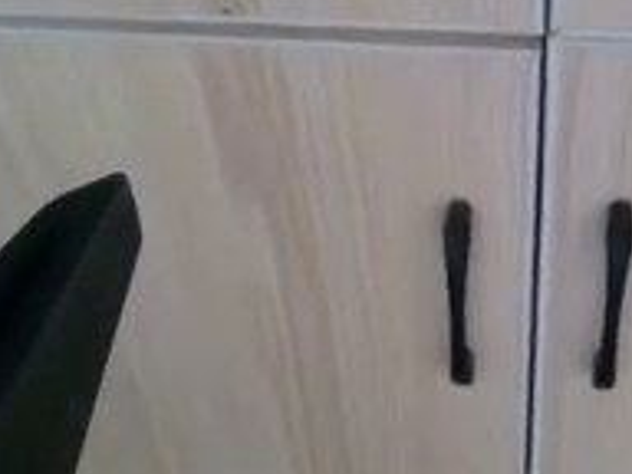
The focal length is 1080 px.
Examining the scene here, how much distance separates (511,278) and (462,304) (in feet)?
0.088

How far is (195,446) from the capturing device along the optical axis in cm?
68.3

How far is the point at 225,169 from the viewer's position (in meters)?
0.489

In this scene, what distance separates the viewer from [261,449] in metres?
0.672

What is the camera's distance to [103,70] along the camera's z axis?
0.458 metres

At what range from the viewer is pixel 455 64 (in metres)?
0.420

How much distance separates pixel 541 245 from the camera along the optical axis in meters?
0.487

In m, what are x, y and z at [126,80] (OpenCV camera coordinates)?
(-0.075, -0.064, 0.459)

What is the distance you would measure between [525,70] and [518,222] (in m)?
0.086

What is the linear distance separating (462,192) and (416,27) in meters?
0.089

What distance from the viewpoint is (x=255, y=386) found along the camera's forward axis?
2.023ft

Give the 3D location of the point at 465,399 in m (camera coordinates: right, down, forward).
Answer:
(0.083, 0.090, 0.591)

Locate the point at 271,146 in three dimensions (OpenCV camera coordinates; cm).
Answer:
(-1.7, -3.9, 47.3)

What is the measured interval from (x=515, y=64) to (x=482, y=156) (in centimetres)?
5.1

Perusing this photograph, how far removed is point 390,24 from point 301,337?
0.697 ft

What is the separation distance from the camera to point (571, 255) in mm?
489

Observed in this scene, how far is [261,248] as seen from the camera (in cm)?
52.4

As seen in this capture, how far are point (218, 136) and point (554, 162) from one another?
143 mm
